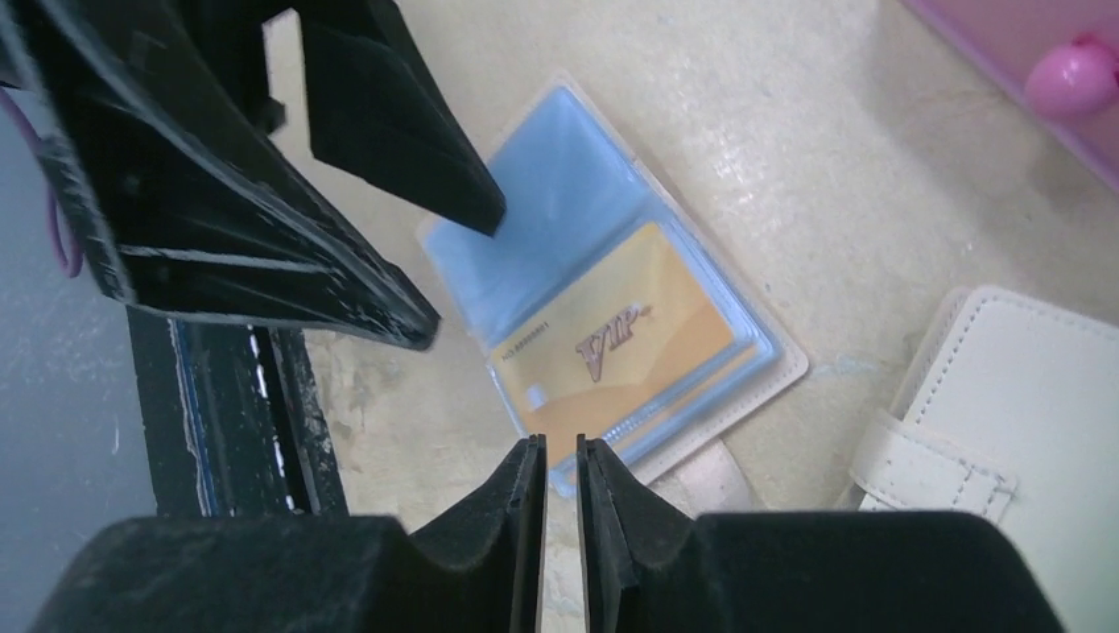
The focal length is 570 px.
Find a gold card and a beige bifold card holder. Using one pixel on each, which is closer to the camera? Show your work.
Gold card: at (631, 329), depth ≈ 20.5 cm
Beige bifold card holder: at (992, 442), depth ≈ 14.3 cm
Comparison: 14.3 < 20.5
Answer: beige bifold card holder
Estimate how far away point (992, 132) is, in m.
0.176
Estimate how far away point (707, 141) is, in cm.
21.8
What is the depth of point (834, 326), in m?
0.192
